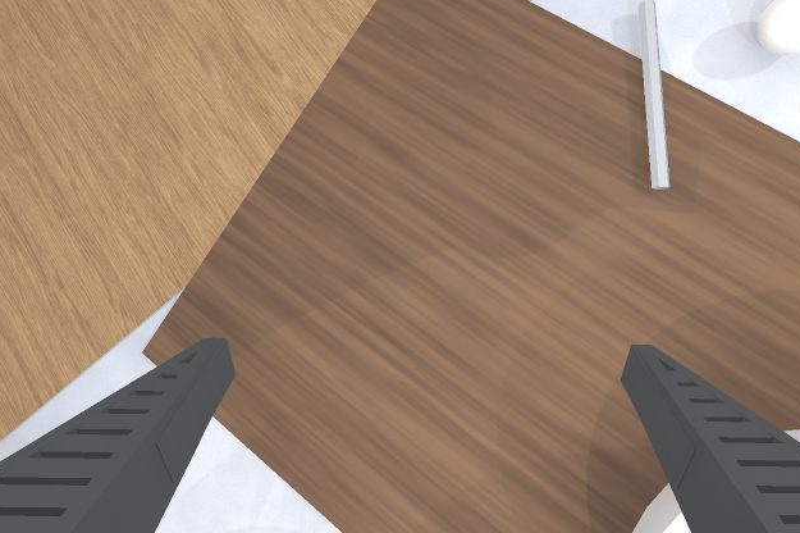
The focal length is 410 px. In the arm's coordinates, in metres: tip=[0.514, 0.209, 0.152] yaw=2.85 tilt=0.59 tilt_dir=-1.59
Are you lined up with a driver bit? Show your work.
Driver bit: pixel (653, 95)
Going straight down, the gripper lands at: (467, 314)
Offset right in the picture ≈ 0.079 m
Offset up in the picture ≈ 0.096 m
Picture right, in the arm's axes = (cos(yaw), sin(yaw)) = (cos(2.85), sin(2.85)) = (-0.958, 0.287)
Picture up, in the arm's axes = (-sin(yaw), cos(yaw)) = (-0.287, -0.958)
Move = offset right × picture right + offset up × picture up = 0.079 × (-0.958, 0.287) + 0.096 × (-0.287, -0.958) = (-0.103, -0.069) m
Target = tip + move = (0.514, 0.209) + (-0.103, -0.069) = (0.411, 0.140) m
Length of the move = √((-0.103)² + (-0.069)²) = 0.124 m
Lined up (within 0.02 m)? 0.124 ≥ 0.02, so no
